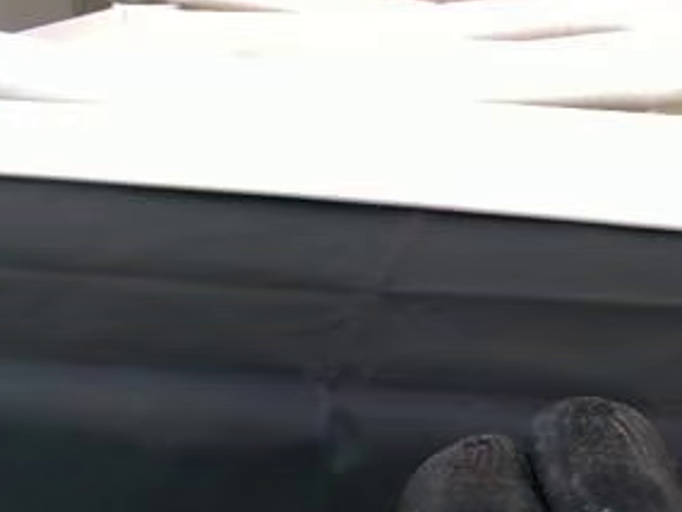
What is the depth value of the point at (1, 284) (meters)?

Approximately 0.358 m

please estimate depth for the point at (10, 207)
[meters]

Approximately 0.437 m

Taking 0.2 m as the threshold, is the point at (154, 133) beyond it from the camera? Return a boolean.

True

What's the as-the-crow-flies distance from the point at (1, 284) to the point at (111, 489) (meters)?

Approximately 0.106 m

